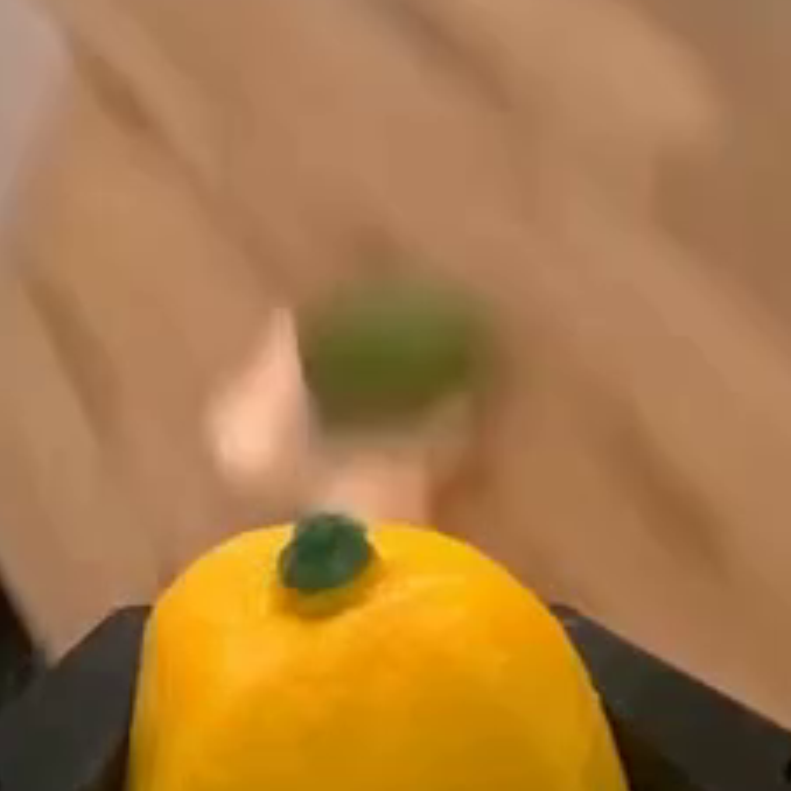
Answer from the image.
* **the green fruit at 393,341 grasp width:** 0.057 meters.
